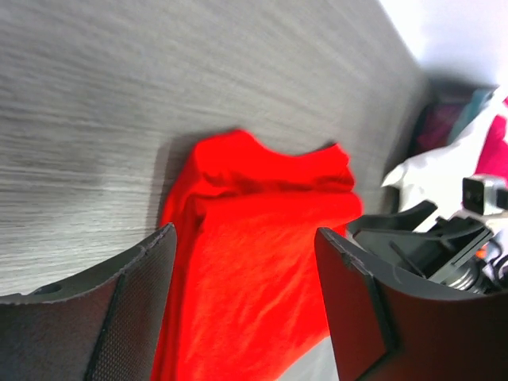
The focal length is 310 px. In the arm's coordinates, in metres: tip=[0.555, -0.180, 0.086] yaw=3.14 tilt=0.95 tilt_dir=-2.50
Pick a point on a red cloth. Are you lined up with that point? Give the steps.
Red cloth: at (248, 205)
Spot straight below the gripper: (169, 196)
Error right in the picture: about 0.049 m
Error up in the picture: about -0.017 m
Picture right, in the arm's axes = (cos(yaw), sin(yaw)) = (cos(3.14), sin(3.14)) = (-1.000, 0.002)
Picture up, in the arm's axes = (-sin(yaw), cos(yaw)) = (-0.002, -1.000)
Move = error right * picture right + error up * picture up = 0.049 * (-1.000, 0.002) + (-0.017) * (-0.002, -1.000) = (-0.049, 0.017) m
Target = tip + move = (0.555, -0.180) + (-0.049, 0.017) = (0.506, -0.163) m
Length of the move = sqrt((-0.049)^2 + 0.017^2) = 0.052 m
Lined up (within 0.02 m)? 0.052 >= 0.02, so no
